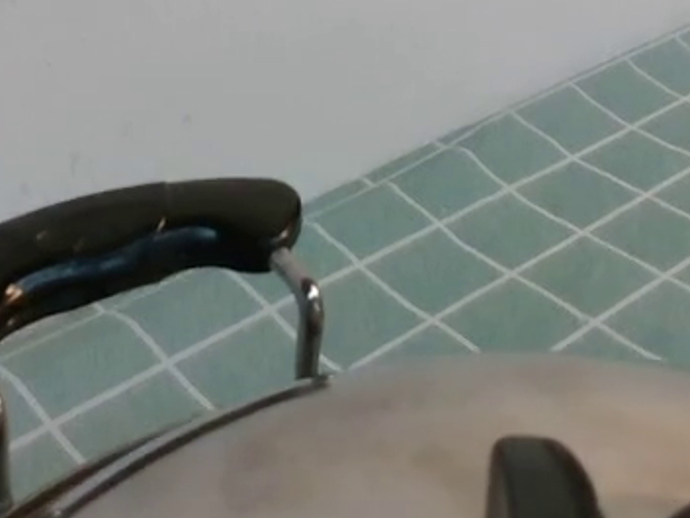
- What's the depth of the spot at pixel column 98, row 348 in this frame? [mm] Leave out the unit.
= 410
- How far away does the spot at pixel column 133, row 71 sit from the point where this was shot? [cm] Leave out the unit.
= 39.4
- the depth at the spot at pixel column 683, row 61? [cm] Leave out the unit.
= 61.5
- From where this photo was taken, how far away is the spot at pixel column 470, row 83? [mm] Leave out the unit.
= 523
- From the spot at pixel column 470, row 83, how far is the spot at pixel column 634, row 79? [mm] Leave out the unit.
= 114
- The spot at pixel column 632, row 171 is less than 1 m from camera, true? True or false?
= true
